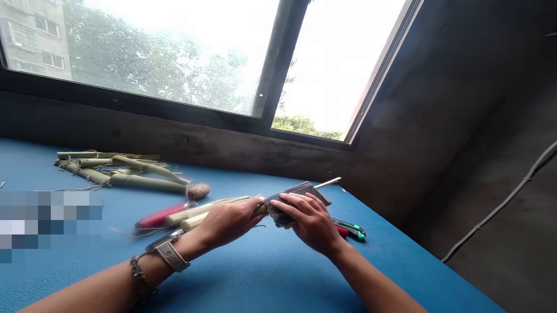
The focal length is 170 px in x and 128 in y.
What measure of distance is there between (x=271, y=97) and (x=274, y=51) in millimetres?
204

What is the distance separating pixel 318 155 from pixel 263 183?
32.3cm

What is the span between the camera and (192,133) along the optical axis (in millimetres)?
701

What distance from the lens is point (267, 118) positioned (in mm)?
730

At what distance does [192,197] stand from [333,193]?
21.01 inches

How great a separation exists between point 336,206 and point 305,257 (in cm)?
31.8

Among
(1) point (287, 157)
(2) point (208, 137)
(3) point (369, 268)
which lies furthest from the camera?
(1) point (287, 157)

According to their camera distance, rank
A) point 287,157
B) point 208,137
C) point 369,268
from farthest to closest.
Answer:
point 287,157 > point 208,137 > point 369,268

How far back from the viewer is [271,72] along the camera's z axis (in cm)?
68.2

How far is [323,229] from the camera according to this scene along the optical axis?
24.0 cm

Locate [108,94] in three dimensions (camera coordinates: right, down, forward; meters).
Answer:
(-0.634, -0.307, 0.639)

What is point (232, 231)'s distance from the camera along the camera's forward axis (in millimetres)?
229

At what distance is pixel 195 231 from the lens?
0.730 feet

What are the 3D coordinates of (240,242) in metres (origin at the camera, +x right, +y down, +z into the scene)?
(-0.071, 0.213, 0.296)

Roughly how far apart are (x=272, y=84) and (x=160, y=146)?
568mm

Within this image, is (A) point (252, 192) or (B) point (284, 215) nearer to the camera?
(B) point (284, 215)

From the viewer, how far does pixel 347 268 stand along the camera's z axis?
0.719 ft

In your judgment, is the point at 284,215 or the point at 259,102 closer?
the point at 284,215

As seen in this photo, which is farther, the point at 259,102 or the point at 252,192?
the point at 252,192

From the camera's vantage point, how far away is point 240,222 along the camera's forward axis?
233 millimetres

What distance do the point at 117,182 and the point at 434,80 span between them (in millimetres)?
1222

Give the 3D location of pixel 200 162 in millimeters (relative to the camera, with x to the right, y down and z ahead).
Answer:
(-351, 40, 749)

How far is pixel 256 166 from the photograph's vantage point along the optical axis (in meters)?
0.796
